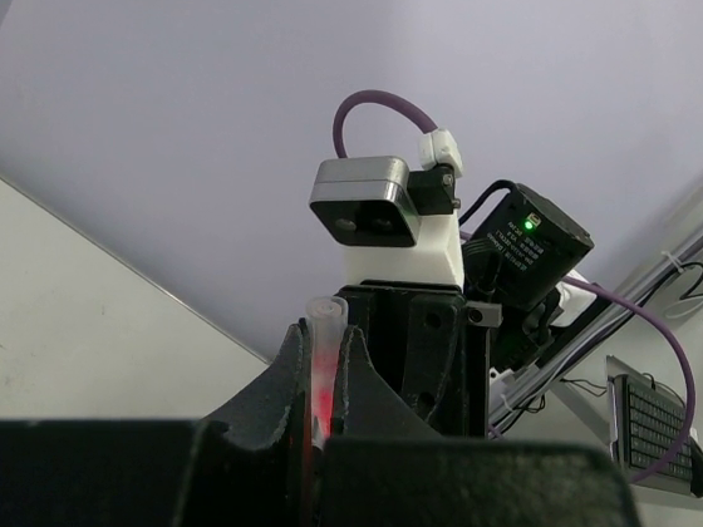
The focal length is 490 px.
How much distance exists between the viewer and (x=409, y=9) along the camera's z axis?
0.703 m

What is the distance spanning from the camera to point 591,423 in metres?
0.852

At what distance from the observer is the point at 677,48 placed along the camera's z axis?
703 millimetres

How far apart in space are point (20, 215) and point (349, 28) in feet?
1.797

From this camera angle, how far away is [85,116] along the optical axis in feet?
2.530

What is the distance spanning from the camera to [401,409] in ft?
0.275

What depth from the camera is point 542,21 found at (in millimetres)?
700

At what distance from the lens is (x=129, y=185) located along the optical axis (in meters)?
0.803

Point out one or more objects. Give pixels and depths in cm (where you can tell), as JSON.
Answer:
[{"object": "pinkish-red pen cap", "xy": [320, 369]}, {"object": "keyboard", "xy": [655, 432], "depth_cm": 70.8}]

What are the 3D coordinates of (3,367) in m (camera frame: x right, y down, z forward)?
(-0.363, 0.108, 0.504)

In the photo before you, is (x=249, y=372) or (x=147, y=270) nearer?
(x=249, y=372)

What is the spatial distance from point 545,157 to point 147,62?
622 millimetres

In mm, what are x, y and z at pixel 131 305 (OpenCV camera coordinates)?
(-323, 62, 717)

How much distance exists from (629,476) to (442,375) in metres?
0.583

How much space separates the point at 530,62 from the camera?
0.718 m

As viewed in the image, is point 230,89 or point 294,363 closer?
point 294,363

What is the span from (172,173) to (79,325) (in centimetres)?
29.0

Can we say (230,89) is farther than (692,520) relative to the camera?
No
